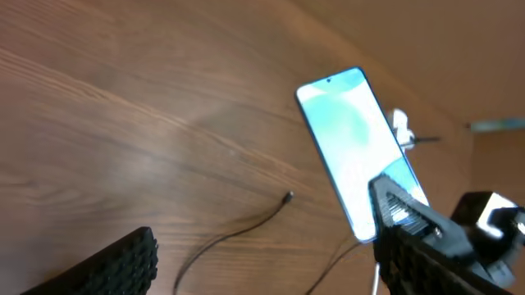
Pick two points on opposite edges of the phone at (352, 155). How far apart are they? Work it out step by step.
Actual span: about 7.3 cm
Endpoints: (326, 168), (393, 135)
Apparent span = sqrt((393 - 326)^2 + (168 - 135)^2) = 75 px
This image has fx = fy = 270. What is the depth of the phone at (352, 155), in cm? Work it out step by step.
Depth = focal length * actual span / apparent span = 270 * 7.3 / 75 = 26.3 cm
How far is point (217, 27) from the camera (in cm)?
53.0
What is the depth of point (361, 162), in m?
0.252
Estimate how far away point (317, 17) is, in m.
0.656
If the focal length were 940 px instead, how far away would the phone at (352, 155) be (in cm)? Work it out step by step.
Depth = focal length * actual span / apparent span = 940 * 7.3 / 75 = 91.5 cm
